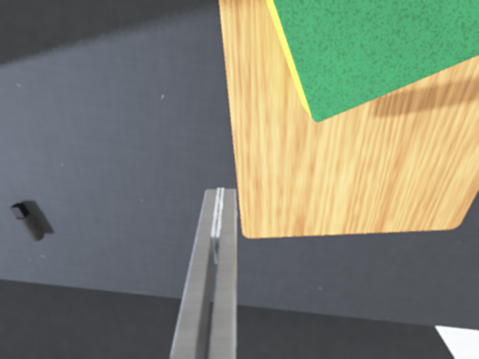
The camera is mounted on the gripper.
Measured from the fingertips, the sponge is 4.1 inches away.
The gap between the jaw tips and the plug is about 8.6 inches.
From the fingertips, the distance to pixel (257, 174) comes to 3.7 inches.
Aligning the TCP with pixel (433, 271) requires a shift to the right.
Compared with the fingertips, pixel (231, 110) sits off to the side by 0.1 inches right.
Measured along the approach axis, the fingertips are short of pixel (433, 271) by 3.5 inches.
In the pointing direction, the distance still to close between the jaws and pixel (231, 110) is 3.3 inches.
